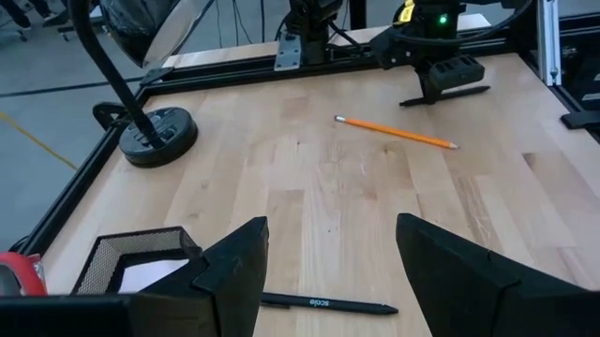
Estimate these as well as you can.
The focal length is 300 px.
After turning the printed photo 180 degrees, which side of the black pen at pixel (282, 300) is the orange pencil at pixel (432, 140) on, right or left?
left
Treating the image as a 2D array with row 0 at the bottom, is the black pen at pixel (282, 300) in a lower-numbered row than the orange pencil at pixel (432, 140)?
yes
If the orange pencil at pixel (432, 140) were knocked directly away from the black pen at pixel (282, 300), would it slide toward the left or right edge of the picture?
right
